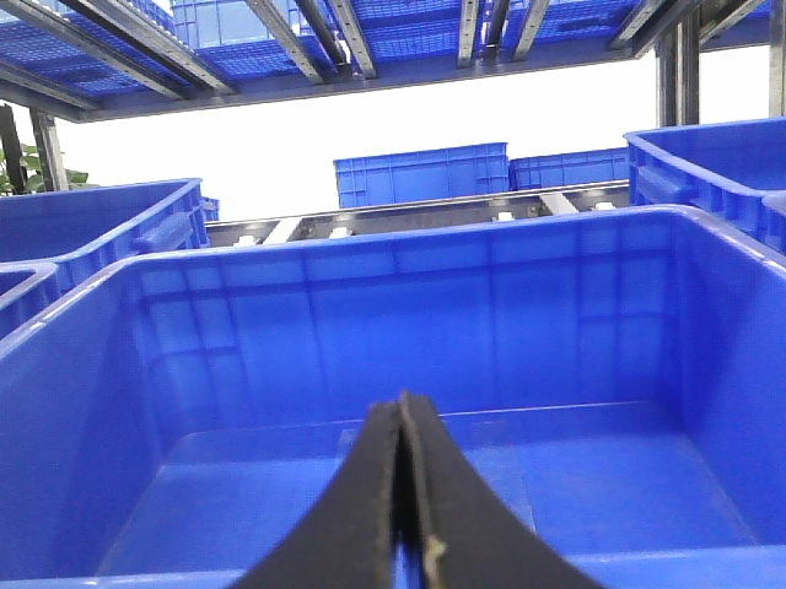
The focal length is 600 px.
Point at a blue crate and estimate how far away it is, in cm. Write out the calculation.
Location: (468, 171)
Edge pixels: (338, 185), (506, 166)
Apparent span = sqrt((506 - 338)^2 + (185 - 166)^2) = 169 px
Actual span ≈ 41.3 cm
Depth = focal length * actual span / apparent span = 600 * 41.3 / 169 = 146.6 cm
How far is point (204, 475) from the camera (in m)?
0.462
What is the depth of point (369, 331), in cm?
47.2
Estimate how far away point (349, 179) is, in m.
1.490
